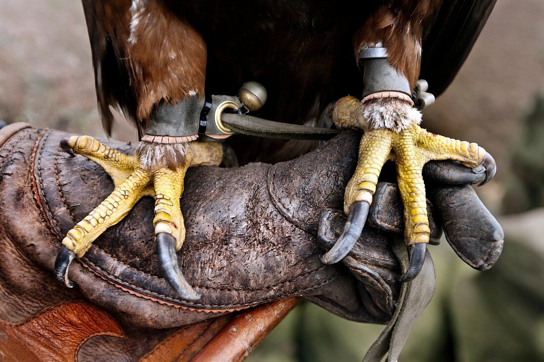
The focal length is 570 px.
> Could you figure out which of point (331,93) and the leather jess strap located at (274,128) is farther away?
Point (331,93)
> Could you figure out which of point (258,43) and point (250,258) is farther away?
Point (258,43)
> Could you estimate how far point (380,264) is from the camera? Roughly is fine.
11 inches
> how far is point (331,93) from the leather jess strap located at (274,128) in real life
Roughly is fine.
3 inches
